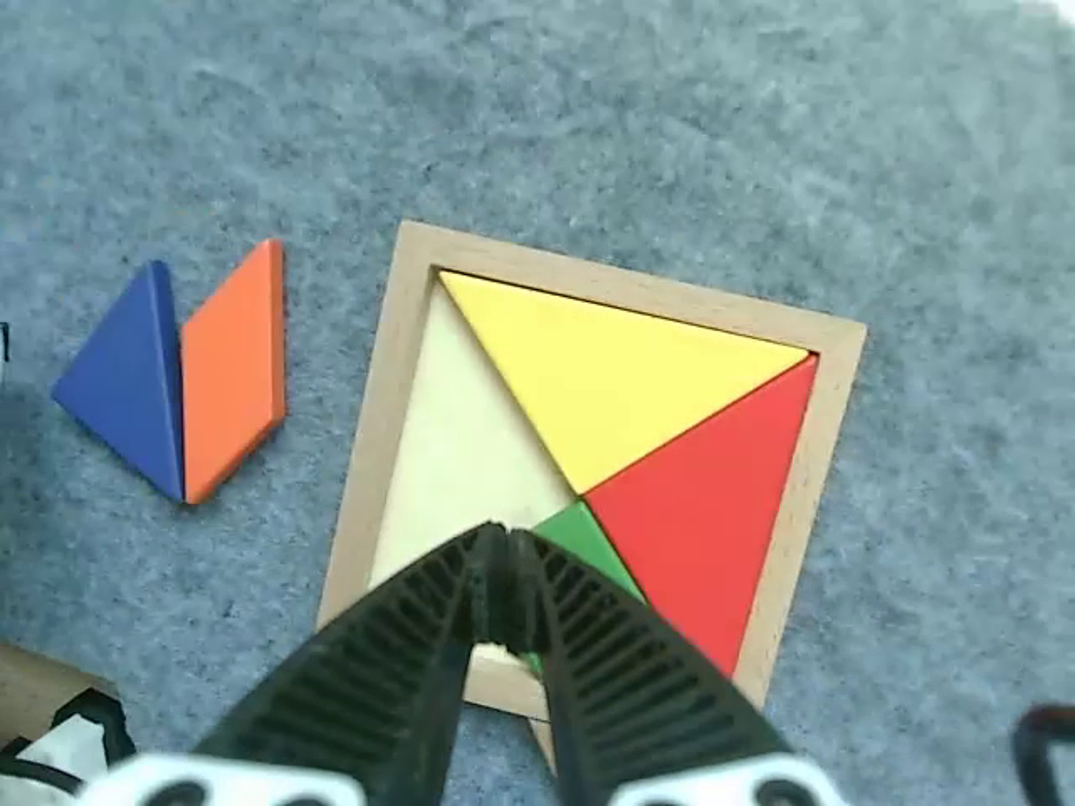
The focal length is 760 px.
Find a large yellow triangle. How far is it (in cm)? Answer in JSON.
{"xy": [613, 378], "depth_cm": 19.0}
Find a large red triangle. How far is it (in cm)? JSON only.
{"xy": [706, 494], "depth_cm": 19.1}
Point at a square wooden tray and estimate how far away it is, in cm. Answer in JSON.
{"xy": [378, 422], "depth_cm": 20.1}
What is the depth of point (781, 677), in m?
0.202
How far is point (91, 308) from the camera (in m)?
0.210
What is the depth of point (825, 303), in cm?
19.3
